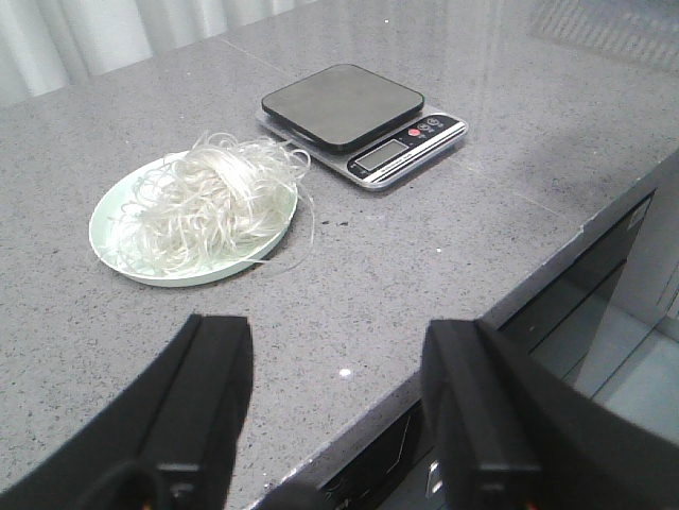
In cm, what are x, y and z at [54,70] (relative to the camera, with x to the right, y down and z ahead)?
(-39.0, -21.9, 71.7)

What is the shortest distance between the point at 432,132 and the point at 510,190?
0.101m

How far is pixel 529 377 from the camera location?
3.39 inches

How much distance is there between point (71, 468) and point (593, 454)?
6.7cm

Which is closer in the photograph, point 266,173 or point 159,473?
point 159,473

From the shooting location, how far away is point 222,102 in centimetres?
66.0

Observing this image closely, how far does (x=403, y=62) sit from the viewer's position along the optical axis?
27.88 inches

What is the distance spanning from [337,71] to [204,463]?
0.589 m

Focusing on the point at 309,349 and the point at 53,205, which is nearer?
the point at 309,349

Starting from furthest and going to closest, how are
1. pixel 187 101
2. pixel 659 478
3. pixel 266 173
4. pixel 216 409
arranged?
1. pixel 187 101
2. pixel 266 173
3. pixel 216 409
4. pixel 659 478

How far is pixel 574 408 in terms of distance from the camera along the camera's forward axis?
7.7 cm

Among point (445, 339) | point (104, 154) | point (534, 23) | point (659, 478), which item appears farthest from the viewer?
point (534, 23)

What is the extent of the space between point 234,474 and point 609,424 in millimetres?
281

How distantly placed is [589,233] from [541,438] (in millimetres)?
424

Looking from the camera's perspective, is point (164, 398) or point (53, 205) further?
point (53, 205)

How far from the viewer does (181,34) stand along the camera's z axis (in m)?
0.816

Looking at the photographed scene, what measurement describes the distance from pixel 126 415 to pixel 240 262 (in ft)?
1.108

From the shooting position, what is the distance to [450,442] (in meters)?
0.091

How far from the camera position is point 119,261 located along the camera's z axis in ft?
1.418

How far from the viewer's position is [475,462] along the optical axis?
0.253 ft

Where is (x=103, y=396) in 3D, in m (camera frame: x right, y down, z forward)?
(-0.160, 0.112, 0.355)

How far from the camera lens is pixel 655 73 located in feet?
2.075

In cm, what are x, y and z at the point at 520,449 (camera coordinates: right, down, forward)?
(2.7, 3.3, 7.9)
